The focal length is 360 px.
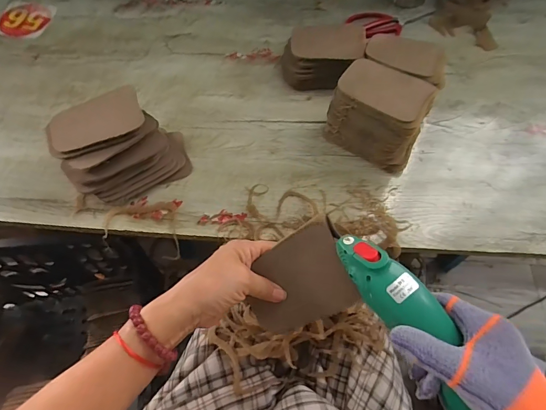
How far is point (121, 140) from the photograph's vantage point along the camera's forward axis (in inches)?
17.93

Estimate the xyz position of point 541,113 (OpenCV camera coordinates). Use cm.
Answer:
(45.5, -15.4, 60.5)

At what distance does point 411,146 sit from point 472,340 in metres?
0.350

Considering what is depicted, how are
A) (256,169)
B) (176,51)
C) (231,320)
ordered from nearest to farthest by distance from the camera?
(231,320) < (256,169) < (176,51)

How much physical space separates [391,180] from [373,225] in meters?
0.087

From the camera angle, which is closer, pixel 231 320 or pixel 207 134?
pixel 231 320

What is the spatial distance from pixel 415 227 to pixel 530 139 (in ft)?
0.892

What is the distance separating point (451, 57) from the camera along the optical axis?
0.681m

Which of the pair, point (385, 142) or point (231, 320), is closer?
point (231, 320)

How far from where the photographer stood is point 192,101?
618 millimetres

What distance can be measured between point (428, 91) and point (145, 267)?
1.793 ft

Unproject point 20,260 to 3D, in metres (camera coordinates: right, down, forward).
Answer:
(-0.441, 0.098, 0.623)

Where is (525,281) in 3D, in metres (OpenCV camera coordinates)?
(0.714, 0.216, 1.011)

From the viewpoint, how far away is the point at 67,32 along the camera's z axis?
717 mm

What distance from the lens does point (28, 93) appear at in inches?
24.32

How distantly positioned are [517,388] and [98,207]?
1.671 feet

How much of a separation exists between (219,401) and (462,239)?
14.68 inches

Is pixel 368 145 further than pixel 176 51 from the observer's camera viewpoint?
No

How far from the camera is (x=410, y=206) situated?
51.8 cm

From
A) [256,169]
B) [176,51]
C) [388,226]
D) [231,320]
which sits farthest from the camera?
[176,51]

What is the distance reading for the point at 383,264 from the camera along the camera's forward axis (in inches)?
11.62

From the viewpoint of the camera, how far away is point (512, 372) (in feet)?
0.815

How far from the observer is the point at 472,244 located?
48.2cm
